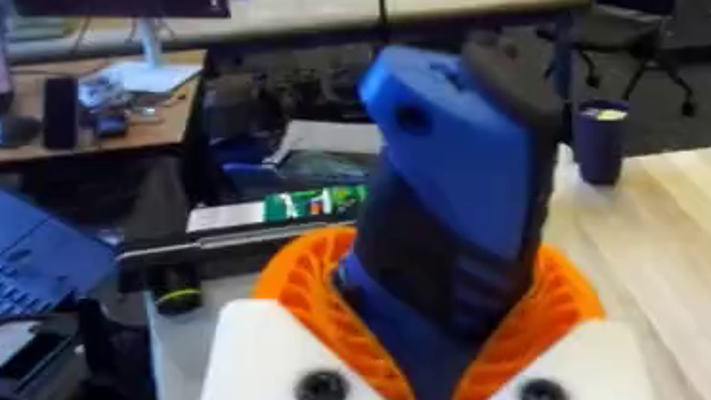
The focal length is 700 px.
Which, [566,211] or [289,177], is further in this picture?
[289,177]

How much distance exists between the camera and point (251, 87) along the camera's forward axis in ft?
9.740

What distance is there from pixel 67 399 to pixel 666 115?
10.868 ft

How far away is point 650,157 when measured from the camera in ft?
3.243

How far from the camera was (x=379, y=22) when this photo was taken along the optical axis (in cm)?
216.6

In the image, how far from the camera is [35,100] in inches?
66.76

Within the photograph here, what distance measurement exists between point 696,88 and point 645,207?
3008 mm

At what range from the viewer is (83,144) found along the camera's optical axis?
4.820 ft

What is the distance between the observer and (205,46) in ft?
6.843

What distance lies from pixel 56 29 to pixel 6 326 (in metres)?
1.924

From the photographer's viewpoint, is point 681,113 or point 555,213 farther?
point 681,113

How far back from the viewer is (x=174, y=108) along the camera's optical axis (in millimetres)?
1627

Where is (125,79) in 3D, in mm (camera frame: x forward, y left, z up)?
(1796, 565, 298)

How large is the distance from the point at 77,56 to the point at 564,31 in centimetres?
151.5

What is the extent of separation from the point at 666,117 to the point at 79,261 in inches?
118.77

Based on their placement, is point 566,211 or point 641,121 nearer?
point 566,211

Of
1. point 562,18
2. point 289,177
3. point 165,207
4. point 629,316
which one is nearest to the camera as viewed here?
point 629,316

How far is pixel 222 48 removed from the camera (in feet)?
6.889

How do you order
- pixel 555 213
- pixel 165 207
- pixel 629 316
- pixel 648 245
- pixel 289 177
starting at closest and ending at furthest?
pixel 629 316 → pixel 648 245 → pixel 555 213 → pixel 289 177 → pixel 165 207

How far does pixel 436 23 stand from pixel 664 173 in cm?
143.1

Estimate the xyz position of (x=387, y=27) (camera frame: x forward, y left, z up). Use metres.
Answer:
(2.229, -0.103, 0.547)

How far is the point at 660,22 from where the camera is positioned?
9.936 feet

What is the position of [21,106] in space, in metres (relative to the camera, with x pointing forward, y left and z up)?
(1.677, 0.755, 0.214)
